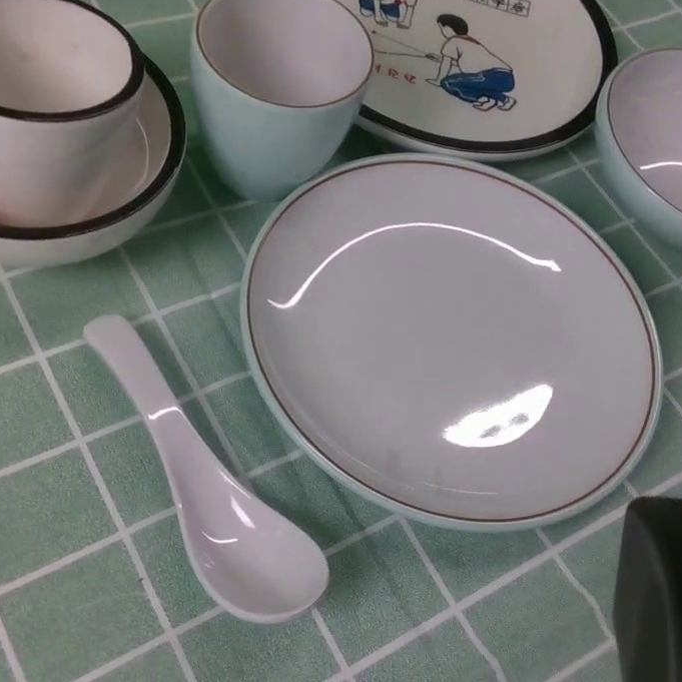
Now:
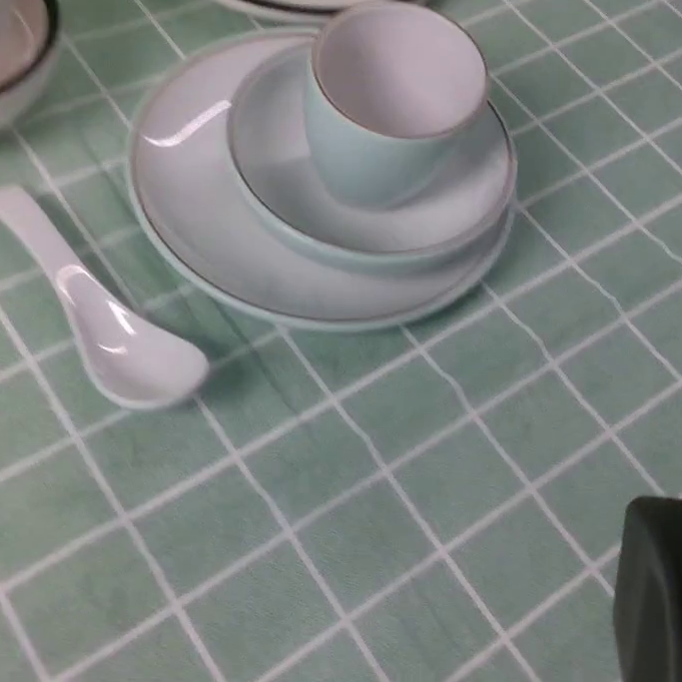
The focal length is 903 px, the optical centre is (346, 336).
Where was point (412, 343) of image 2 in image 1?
[544, 543]
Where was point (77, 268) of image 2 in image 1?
[182, 425]
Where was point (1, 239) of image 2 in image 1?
[98, 376]
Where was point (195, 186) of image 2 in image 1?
[317, 334]
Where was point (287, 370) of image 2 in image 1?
[407, 569]
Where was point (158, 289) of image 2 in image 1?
[265, 452]
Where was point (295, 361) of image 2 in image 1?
[416, 554]
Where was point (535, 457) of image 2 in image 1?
out of view
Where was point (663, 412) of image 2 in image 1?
out of view
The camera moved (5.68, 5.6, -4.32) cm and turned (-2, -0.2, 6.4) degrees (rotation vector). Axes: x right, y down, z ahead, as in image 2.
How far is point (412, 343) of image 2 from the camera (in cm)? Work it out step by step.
Same point in image 1: (544, 543)
Lens distortion: small
Corrected for the turn = (544, 543) rotated by (2, 0.2, -6.4) degrees = (566, 487)
Disparity in x = 566 − 412 = 154 px
Pixels from centre = 566 − 346 = 220 px
Depth = (focal length × move right − pixels from centre × move ahead) / disparity = (903 × 5.68 − 220 × (-4.32)) / 154 = (5129.04 − (-950.4)) / 154 = 6079.44 / 154 = 39.5 cm
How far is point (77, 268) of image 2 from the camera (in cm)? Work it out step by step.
Same point in image 1: (182, 425)
Lens distortion: small
Corrected for the turn = (182, 425) rotated by (2, 0.2, -6.4) degrees = (195, 411)
Disparity in y = 411 − 268 = 143 px
Pixels from centre = 411 − 336 = 75 px
Depth = (focal length × move down − pixels from centre × move ahead) / disparity = (903 × 5.6 − 75 × (-4.32)) / 143 = (5056.8 − (-324)) / 143 = 5380.8 / 143 = 37.6 cm
